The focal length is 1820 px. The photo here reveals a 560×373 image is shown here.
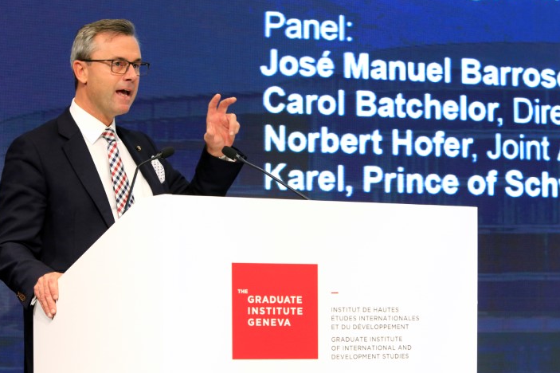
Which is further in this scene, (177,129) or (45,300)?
(177,129)

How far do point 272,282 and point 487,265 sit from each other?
5.35 metres

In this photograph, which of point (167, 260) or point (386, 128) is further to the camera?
point (386, 128)

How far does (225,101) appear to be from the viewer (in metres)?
4.60

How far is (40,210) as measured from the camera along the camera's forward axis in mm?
4549

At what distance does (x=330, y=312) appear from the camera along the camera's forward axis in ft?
11.4

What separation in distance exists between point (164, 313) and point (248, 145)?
480 centimetres

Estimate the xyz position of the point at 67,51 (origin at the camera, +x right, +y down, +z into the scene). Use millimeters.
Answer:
(-887, -563, 7576)

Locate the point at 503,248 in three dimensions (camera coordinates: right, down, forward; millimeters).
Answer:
(1069, 295, 8666)

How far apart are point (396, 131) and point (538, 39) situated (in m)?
0.99

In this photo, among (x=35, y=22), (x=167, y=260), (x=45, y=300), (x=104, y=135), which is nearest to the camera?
(x=167, y=260)

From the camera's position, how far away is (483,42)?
869cm

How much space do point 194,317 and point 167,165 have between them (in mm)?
2308

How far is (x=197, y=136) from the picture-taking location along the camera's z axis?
311 inches

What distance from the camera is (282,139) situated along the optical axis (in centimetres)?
802

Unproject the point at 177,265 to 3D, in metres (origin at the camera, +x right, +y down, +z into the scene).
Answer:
(-0.18, 0.14, 3.19)

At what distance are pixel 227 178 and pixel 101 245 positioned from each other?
1.50 meters

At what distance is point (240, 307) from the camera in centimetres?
332

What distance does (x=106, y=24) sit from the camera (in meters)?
4.91

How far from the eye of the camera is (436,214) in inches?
147

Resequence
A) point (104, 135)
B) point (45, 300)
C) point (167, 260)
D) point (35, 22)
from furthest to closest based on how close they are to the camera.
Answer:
point (35, 22) → point (104, 135) → point (45, 300) → point (167, 260)

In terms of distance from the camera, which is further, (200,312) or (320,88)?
(320,88)

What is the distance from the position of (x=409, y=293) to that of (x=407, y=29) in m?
4.97
